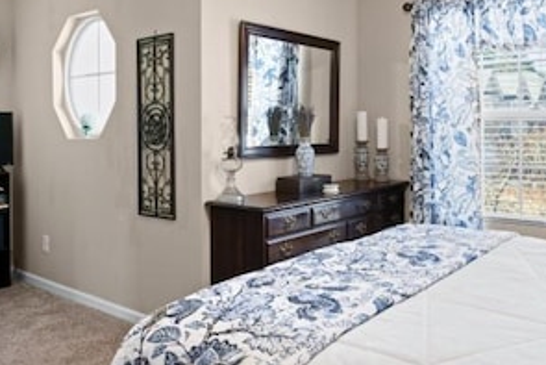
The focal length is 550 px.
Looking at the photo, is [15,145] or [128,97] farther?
[15,145]

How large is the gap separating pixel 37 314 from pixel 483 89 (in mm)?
3471

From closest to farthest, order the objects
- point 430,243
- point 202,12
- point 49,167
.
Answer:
point 430,243
point 202,12
point 49,167

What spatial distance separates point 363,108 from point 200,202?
5.44ft

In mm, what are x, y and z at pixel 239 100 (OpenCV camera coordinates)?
(-194, -526, 3559)

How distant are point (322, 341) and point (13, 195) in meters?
4.40

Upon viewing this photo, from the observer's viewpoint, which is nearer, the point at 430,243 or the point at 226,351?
the point at 226,351

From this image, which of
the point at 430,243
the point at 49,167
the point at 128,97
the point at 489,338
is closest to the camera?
the point at 489,338

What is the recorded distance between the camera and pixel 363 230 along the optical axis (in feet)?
12.5

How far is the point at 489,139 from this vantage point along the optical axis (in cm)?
370

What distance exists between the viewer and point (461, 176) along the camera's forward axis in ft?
12.2

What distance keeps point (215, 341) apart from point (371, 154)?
298cm

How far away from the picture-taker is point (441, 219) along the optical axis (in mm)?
3828

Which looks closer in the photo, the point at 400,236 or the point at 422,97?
the point at 400,236

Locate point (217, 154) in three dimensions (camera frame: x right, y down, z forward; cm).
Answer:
(-32, -18, 349)

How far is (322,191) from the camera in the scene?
3.61 m

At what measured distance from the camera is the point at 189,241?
11.6 feet

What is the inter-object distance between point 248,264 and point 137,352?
1.60 metres

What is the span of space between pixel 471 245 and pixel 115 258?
261cm

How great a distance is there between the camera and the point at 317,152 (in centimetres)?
414

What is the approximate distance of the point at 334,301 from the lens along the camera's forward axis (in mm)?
1716

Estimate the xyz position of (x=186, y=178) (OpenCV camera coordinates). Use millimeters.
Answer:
(-504, -36, 3516)

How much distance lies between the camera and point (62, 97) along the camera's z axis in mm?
4706
